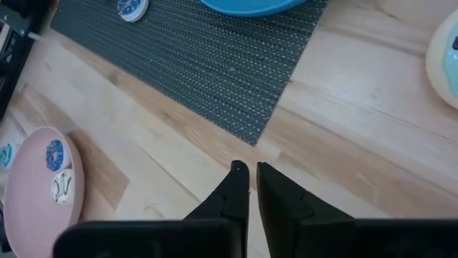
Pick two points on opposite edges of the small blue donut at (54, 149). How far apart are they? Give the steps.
Actual size: about 4.5 cm
Edges: (55, 140), (55, 170)
Size in pixels = 170 - 140 = 30 px
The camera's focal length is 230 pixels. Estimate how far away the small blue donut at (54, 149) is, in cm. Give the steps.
Distance from the camera = focal length * actual size / size in pixels = 230 * 4.5 / 30 = 34.5 cm
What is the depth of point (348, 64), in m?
0.188
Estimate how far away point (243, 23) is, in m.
0.239
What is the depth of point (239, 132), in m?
0.225
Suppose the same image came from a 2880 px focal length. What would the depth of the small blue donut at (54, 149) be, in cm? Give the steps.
Distance from the camera = focal length * actual size / size in pixels = 2880 * 4.5 / 30 = 432.0 cm
